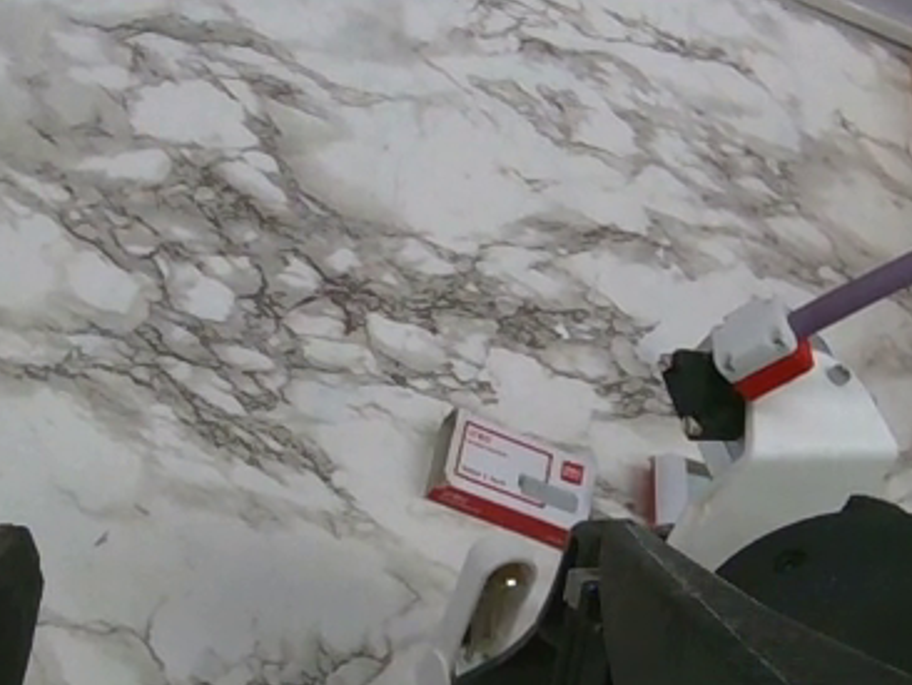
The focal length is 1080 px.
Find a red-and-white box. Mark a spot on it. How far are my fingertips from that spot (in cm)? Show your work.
Where the fingertips would meet: at (315, 551), depth ≈ 14.9 cm
Red-and-white box: at (517, 481), depth ≈ 45.8 cm
Ahead = object depth - fingertip depth = 45.8 - 14.9 = 30.9 cm
Right of the fingertips ≈ 7.0 cm
Down from the fingertips ≈ 1.0 cm
Total distance = sqrt(ahead^2 + right^2 + down^2) = sqrt(30.9^2 + 7.0^2 + 1.0^2) = 31.7 cm
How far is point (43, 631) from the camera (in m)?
0.38
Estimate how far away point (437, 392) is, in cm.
48.2
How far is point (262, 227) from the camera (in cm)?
48.7
